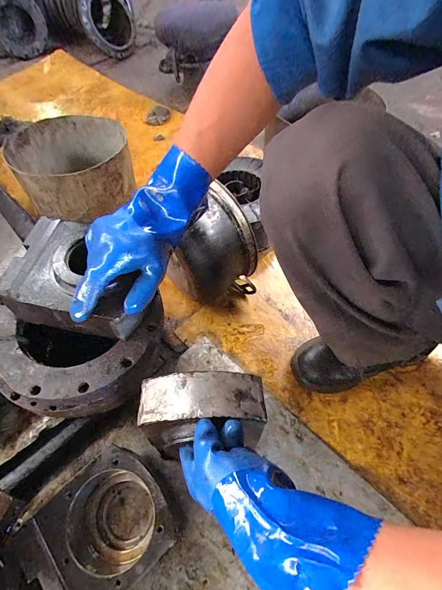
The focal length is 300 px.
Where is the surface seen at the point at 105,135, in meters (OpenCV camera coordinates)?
(-0.333, -0.450, 0.889)

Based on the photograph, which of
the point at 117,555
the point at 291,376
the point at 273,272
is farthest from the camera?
the point at 273,272

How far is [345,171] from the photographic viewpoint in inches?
9.59

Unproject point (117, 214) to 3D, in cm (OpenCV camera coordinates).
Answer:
(-13.3, -10.0, 38.7)

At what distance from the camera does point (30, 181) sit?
662 millimetres

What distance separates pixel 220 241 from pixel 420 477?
500 millimetres

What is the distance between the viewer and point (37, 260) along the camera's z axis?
0.406m

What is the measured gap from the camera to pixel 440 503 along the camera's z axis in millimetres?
448

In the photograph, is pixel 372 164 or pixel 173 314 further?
pixel 173 314

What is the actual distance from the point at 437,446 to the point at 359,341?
0.251 meters

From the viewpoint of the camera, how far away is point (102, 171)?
692 mm

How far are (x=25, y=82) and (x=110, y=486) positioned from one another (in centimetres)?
183.5

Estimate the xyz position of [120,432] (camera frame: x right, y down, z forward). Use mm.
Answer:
(-181, 248, 511)

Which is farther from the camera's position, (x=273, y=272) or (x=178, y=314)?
(x=273, y=272)

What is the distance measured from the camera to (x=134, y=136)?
1171mm

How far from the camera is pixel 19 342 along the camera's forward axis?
41.7 cm

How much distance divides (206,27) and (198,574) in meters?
2.080

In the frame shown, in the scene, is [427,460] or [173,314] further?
[173,314]

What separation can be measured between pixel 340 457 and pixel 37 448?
507mm

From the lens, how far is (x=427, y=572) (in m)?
0.195

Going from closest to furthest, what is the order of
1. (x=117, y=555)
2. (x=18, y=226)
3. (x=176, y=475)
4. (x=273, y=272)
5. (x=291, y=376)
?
(x=117, y=555) → (x=176, y=475) → (x=291, y=376) → (x=273, y=272) → (x=18, y=226)

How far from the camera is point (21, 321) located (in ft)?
1.425

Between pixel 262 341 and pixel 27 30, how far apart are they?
7.167 feet
